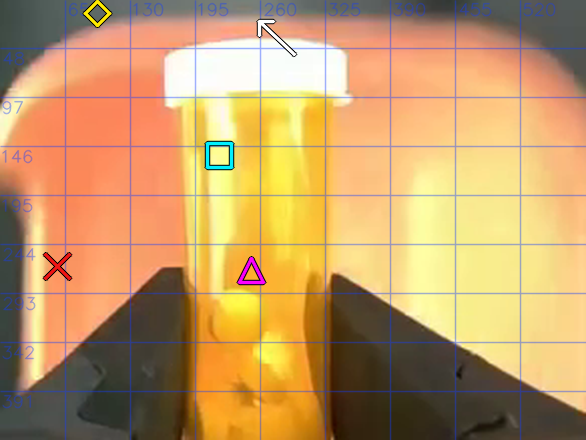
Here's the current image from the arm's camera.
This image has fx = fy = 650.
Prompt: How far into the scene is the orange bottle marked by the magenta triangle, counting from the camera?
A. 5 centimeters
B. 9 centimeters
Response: B. 9 centimeters

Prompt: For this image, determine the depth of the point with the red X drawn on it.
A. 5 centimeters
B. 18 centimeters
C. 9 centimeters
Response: B. 18 centimeters

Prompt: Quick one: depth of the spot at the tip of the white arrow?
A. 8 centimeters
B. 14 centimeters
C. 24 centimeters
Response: C. 24 centimeters

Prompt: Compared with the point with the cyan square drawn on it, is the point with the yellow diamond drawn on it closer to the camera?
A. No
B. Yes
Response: A. No

